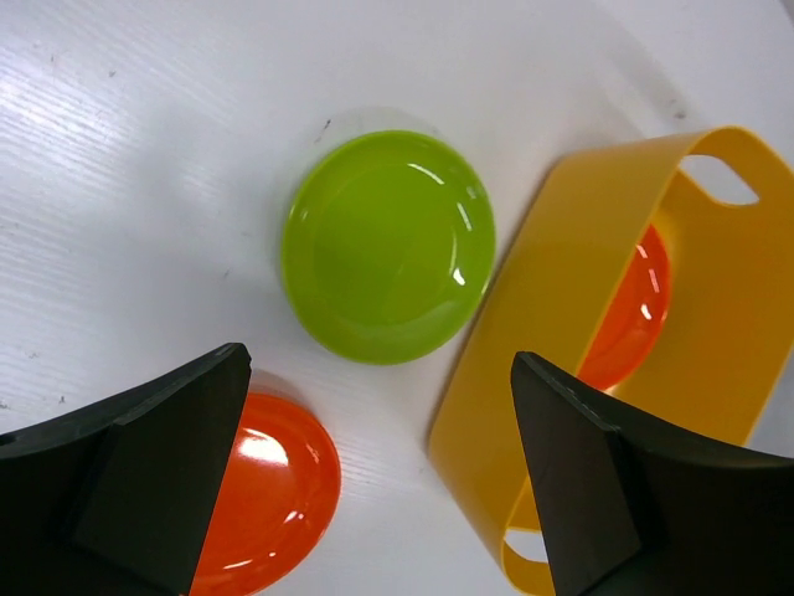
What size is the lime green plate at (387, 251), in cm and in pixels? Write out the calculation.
Physical size ≈ 14.8 cm
Opposite edges: (356, 359), (420, 135)
Size in pixels = √((420 − 356)² + (359 − 135)²) = 233 px
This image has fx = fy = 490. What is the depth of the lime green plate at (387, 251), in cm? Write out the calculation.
Depth = focal length × physical size / size in pixels = 490 × 14.8 / 233 = 31.1 cm
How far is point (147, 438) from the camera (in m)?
0.092
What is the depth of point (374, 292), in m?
0.324
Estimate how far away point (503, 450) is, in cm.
28.9
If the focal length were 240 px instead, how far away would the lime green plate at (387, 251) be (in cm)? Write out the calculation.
Depth = focal length × physical size / size in pixels = 240 × 14.8 / 233 = 15.2 cm
